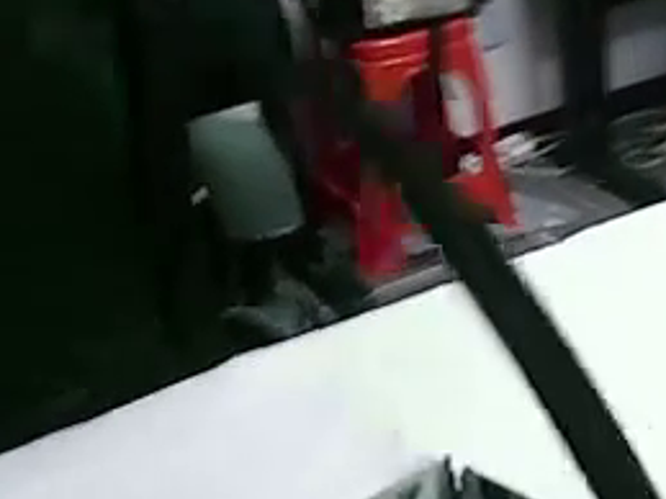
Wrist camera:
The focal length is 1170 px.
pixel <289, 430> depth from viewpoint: 47.8 centimeters
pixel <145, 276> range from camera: 63.2 centimeters
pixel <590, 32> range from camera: 197.7 centimeters
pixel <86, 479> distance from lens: 46.9 centimeters
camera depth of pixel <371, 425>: 47.4 centimeters
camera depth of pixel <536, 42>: 210.7 centimeters
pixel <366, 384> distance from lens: 49.6 centimeters
